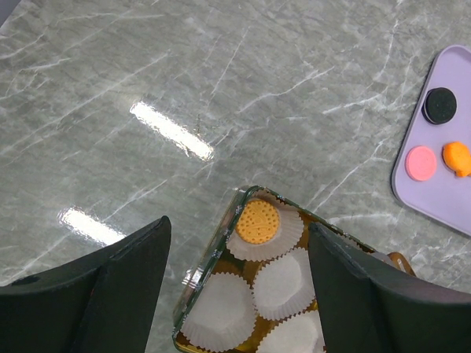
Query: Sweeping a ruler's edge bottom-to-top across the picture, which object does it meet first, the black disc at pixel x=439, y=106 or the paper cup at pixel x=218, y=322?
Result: the paper cup
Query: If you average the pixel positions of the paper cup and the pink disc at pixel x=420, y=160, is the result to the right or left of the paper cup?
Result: right
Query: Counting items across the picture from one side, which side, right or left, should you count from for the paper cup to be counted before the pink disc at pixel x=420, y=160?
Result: left
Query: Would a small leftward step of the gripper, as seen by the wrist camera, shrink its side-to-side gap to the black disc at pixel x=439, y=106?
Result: no
